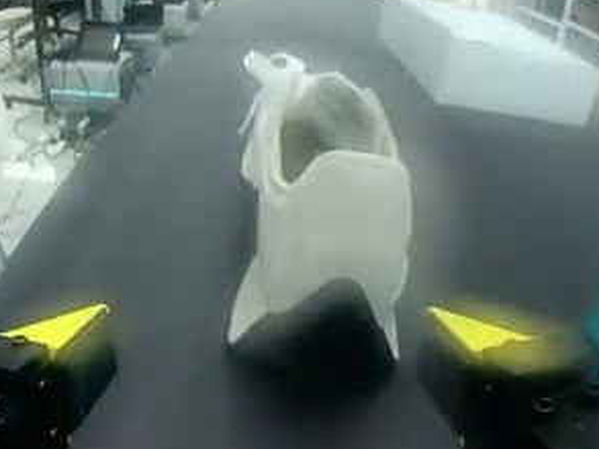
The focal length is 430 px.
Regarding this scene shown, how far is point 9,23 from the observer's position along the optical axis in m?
2.073

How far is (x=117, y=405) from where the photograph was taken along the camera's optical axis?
0.187m

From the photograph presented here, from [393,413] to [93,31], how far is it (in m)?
2.156

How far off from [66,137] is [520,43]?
6.158ft

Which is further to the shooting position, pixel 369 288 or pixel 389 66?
pixel 389 66

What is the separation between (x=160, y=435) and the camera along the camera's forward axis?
0.588ft

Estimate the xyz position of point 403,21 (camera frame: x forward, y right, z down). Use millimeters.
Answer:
(688, 190, -352)

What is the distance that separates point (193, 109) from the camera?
0.460 meters

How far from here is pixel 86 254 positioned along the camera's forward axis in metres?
0.264

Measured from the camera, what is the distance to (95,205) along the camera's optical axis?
30.4 cm

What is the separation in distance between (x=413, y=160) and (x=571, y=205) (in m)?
0.181

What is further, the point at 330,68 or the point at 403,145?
the point at 330,68

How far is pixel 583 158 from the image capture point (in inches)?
19.26

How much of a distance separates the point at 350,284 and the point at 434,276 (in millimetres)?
142

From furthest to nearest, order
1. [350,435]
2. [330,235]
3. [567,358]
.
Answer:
1. [350,435]
2. [330,235]
3. [567,358]

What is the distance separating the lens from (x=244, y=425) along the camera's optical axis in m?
0.192

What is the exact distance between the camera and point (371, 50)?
0.751 m

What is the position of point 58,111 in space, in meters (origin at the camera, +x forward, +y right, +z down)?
(1.866, -1.205, -0.535)

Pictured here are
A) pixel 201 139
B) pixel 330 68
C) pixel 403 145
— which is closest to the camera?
pixel 201 139

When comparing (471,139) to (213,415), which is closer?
(213,415)

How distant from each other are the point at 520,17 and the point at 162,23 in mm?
4318

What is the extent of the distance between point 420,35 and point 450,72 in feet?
0.419

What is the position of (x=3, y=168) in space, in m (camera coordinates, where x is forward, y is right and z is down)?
(1.543, -1.276, -0.199)
